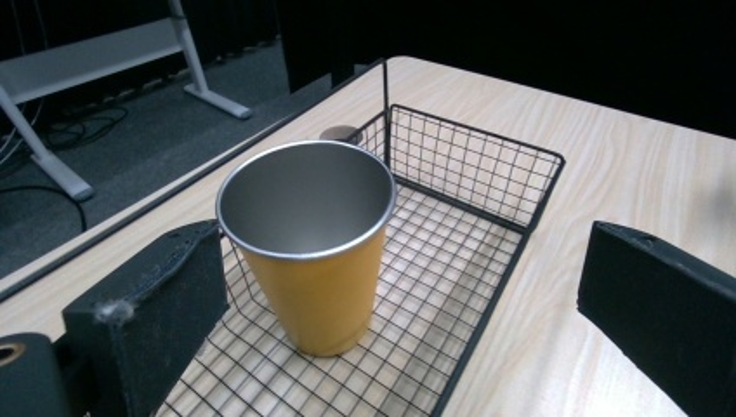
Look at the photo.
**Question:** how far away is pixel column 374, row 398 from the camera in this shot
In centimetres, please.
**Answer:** Approx. 22.2 centimetres

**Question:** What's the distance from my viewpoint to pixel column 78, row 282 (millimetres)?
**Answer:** Approx. 289 millimetres

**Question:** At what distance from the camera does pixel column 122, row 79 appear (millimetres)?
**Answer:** Approx. 1994 millimetres

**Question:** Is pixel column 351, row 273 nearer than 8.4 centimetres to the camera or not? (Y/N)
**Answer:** N

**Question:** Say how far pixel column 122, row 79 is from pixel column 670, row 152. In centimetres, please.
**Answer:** Approx. 236.9 centimetres

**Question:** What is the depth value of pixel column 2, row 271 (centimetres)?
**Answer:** Approx. 113.6 centimetres

